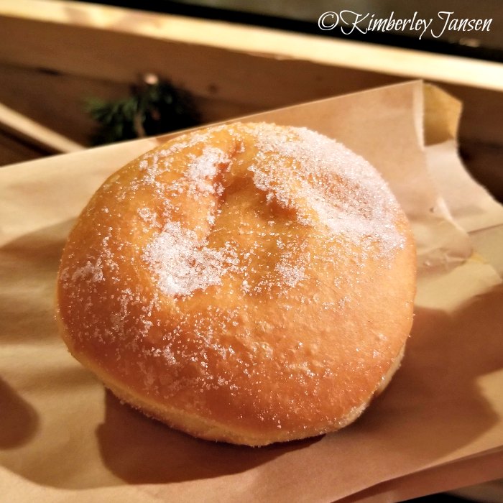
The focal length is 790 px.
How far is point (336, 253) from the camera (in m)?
0.21
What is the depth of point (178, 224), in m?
0.22
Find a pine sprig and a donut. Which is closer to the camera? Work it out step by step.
Pine sprig: pixel (143, 113), depth ≈ 34.0 cm
Donut: pixel (240, 284), depth ≈ 21.1 cm
Compare the depths: 21.1 < 34.0
Closer: donut
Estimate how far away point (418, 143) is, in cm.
28.6
